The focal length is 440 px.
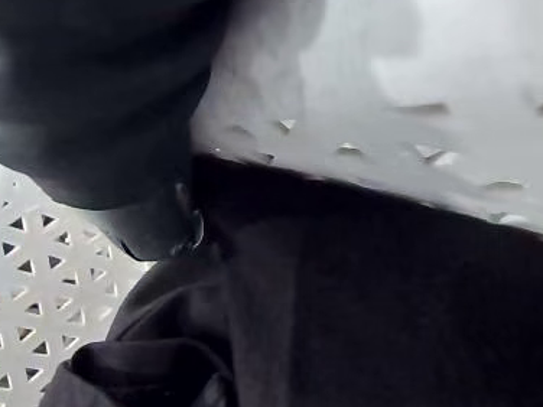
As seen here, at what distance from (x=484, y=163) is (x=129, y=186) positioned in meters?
0.056

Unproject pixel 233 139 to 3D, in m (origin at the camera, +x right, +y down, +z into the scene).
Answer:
(-0.007, -0.012, 0.083)

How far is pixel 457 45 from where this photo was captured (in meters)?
0.046

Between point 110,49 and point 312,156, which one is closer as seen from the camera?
point 110,49

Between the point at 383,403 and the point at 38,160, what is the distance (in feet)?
0.201

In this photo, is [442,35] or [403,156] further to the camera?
[403,156]

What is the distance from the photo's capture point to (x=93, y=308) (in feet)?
0.536

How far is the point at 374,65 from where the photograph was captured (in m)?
0.053

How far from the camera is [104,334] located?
16.3 cm

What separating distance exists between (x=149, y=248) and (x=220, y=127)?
0.107 feet

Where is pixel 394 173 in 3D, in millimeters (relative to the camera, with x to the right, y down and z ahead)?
(21, -5, 72)

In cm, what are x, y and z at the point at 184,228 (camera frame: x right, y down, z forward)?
(-1.8, 0.5, 9.4)

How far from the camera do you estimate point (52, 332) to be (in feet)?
0.517

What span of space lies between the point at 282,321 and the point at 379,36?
49 millimetres

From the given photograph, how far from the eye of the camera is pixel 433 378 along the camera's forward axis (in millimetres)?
65

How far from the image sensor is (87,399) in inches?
3.88

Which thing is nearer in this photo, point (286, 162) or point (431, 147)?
point (431, 147)

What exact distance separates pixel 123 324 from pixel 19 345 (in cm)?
6.1

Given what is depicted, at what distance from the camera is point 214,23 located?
0.060 metres

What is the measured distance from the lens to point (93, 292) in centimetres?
16.3

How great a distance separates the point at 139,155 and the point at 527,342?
0.220ft
